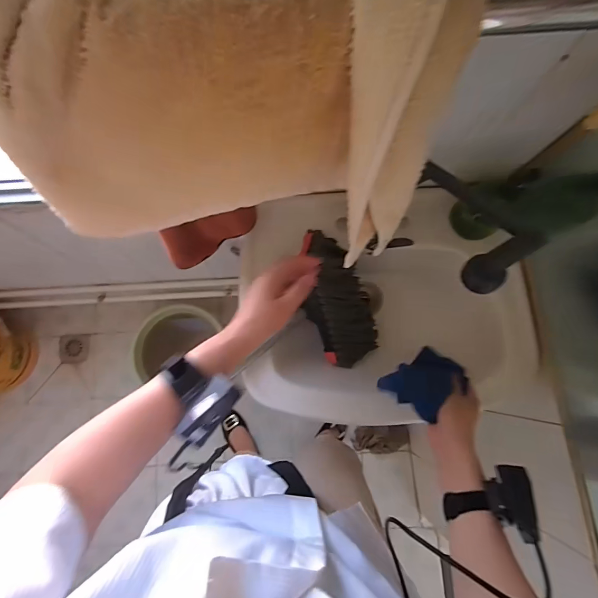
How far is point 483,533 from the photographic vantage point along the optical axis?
1.338 feet

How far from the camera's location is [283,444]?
133.2 cm

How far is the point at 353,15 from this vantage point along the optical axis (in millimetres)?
158

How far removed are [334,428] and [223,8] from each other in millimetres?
1338

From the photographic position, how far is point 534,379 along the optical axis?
0.674 meters

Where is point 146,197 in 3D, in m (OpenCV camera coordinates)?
(-0.114, -0.076, 0.258)

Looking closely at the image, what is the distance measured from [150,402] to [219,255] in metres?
0.930

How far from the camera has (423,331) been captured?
0.818 meters

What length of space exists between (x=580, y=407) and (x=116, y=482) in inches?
42.73

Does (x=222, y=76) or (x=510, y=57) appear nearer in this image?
(x=222, y=76)

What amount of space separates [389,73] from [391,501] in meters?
1.264

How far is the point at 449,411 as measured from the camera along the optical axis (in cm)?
52.0

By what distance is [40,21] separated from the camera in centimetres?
14.1

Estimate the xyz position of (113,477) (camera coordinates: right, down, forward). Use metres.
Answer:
(-0.167, 0.159, 0.312)

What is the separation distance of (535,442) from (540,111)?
52.8 cm

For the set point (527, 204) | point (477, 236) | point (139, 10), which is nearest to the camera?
point (139, 10)

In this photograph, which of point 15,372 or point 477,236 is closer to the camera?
point 477,236

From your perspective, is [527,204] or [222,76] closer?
[222,76]

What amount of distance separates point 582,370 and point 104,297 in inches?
54.71

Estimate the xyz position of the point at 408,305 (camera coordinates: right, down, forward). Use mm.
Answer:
(239, 13, 829)

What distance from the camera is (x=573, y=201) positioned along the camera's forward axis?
1.973 ft

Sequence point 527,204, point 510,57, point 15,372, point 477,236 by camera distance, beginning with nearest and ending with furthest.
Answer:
1. point 510,57
2. point 527,204
3. point 477,236
4. point 15,372

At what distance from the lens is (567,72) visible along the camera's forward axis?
1.456 ft
